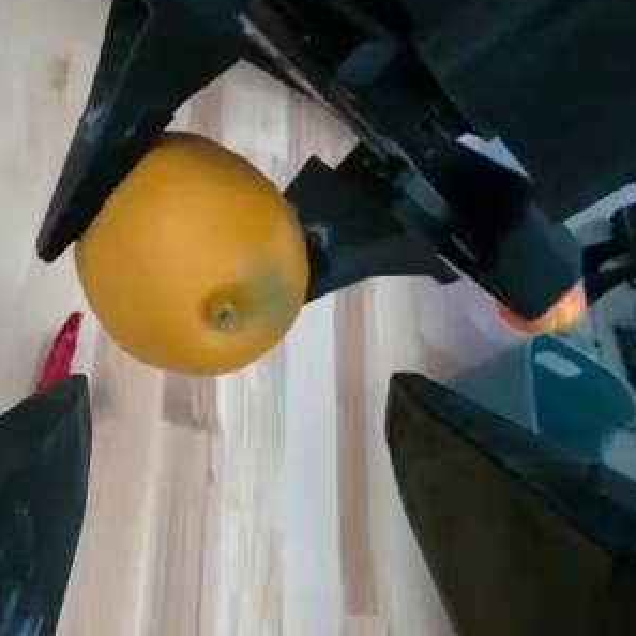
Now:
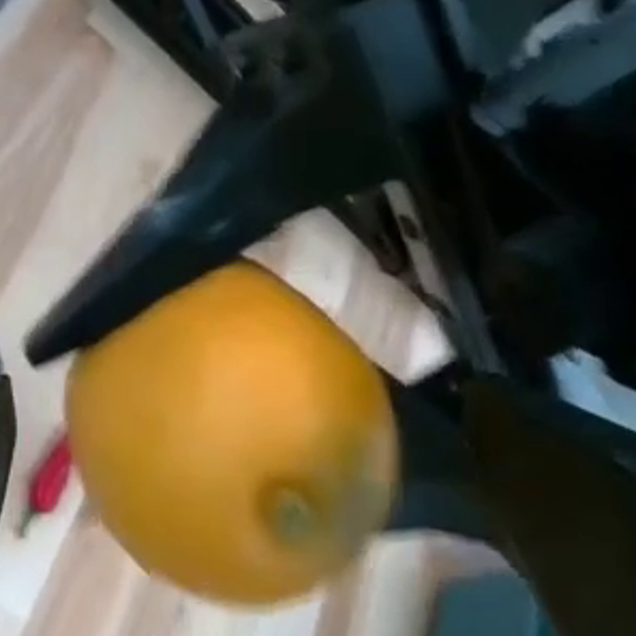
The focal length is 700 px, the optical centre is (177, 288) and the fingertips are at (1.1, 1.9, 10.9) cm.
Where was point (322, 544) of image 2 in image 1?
[253, 327]
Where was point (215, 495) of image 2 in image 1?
[176, 312]
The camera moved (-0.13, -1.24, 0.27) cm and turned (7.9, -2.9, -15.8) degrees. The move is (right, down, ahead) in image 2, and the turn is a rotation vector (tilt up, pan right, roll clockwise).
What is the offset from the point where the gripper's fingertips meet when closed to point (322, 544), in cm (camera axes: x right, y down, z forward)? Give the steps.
Match in image 1: (253, 327)
Lens distortion: small
With the camera's turn undone = (253, 327) rotated by (-7.9, 2.9, 15.8) degrees = (263, 449)
Shift in y = 449 − 544 = -95 px
Pixels from centre = 449 − 288 = 161 px
Depth = (focal length × move down − pixels from centre × move ahead) ÷ shift = (700 × (-1.24) − 161 × 0.27) ÷ (-95) = (-868 − 43.47) ÷ (-95) = -911.47 ÷ (-95) = 9.6 cm
Right of the camera = (x − centre x) × depth ÷ focal length = (322 − 177) × 9.6 ÷ 700 = 2.0 cm
Down from the camera = (y − centre y) × depth ÷ focal length = (544 − 288) × 9.6 ÷ 700 = 3.5 cm
Offset = (right, down, depth) − fingertips = (2.0, 3.5, 9.6) − (1.1, 1.9, 10.9) = (0.9, 1.6, -1.3) cm
Between the fingers? maybe
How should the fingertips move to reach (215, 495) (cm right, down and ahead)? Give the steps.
Match in image 1: (176, 312)
Lens distortion: small
With the camera's turn undone = (176, 312) rotated by (-7.9, 2.9, 15.8) degrees = (191, 412)
Shift in y = 412 − 495 = -83 px
Pixels from centre = 412 − 288 = 124 px
Depth = (focal length × move down − pixels from centre × move ahead) ÷ shift = (700 × (-1.24) − 124 × 0.27) ÷ (-83) = (-868 − 33.48) ÷ (-83) = -901.48 ÷ (-83) = 10.9 cm
Right of the camera = (x − centre x) × depth ÷ focal length = (215 − 177) × 10.9 ÷ 700 = 0.6 cm
Down from the camera = (y − centre y) × depth ÷ focal length = (495 − 288) × 10.9 ÷ 700 = 3.2 cm
Offset = (right, down, depth) − fingertips = (0.6, 3.2, 10.9) − (1.1, 1.9, 10.9) = (-0.5, 1.3, 0.0) cm
Between the fingers? maybe
